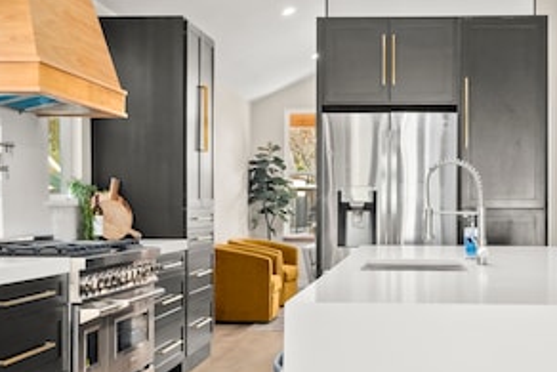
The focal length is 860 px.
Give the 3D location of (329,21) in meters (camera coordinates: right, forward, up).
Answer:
(0.34, 5.69, 1.08)

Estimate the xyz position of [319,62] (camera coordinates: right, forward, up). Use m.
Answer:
(0.28, 5.68, 0.82)

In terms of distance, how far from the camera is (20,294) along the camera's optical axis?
3316 mm

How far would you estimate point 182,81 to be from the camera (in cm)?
571

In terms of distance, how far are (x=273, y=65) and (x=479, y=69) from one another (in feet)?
16.5

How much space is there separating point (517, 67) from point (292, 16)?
137 inches

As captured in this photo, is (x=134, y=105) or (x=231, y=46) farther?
(x=231, y=46)

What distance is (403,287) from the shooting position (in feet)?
7.14

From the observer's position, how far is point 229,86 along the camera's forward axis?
1043 cm

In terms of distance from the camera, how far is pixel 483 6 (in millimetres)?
6453

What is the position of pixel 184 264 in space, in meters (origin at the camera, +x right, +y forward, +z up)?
(-0.60, 5.58, -0.50)

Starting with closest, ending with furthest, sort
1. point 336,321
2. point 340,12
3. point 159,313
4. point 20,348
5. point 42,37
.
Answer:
point 336,321
point 20,348
point 42,37
point 159,313
point 340,12

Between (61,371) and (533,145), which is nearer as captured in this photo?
(61,371)

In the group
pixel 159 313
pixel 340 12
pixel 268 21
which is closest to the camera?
pixel 159 313

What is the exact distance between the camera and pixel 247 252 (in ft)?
26.0

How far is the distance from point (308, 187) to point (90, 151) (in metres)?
6.52

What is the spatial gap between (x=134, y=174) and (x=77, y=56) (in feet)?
4.34

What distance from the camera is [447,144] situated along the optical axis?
5.59m

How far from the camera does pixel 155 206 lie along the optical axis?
5712mm

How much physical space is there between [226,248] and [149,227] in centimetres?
239

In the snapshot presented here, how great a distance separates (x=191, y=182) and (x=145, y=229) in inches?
17.1

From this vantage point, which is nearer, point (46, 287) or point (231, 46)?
point (46, 287)

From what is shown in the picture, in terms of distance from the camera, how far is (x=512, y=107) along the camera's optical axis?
18.2 ft
